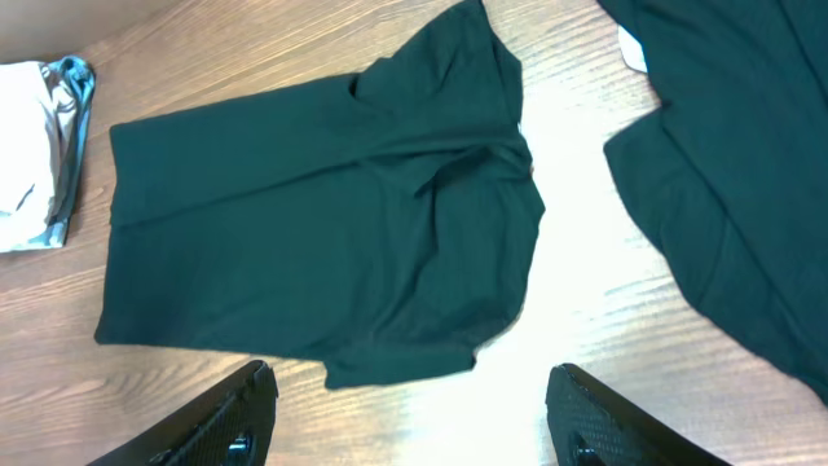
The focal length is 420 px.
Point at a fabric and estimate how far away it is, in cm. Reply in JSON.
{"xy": [329, 206], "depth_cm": 50.9}
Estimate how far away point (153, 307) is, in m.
0.577
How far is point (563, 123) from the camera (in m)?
0.435
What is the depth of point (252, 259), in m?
0.534
